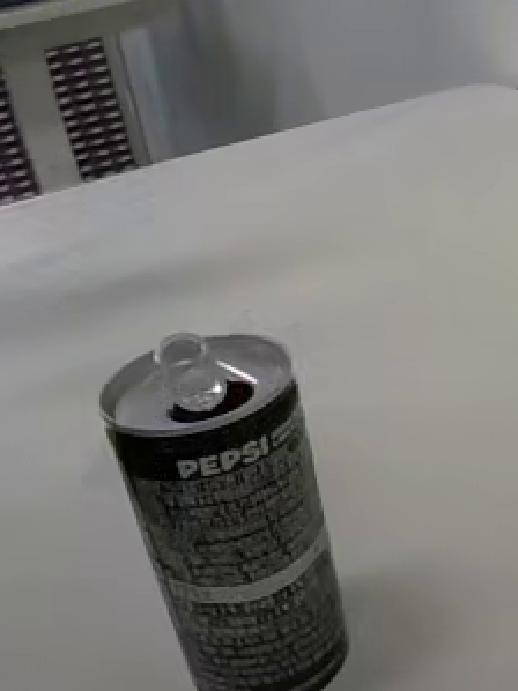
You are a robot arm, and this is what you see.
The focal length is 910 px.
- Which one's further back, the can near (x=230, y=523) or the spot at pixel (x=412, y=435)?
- The spot at pixel (x=412, y=435)
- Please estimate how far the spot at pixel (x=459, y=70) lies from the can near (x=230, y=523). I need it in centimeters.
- Roughly 94.5cm
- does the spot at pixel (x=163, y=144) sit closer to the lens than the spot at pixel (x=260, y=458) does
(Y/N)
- N
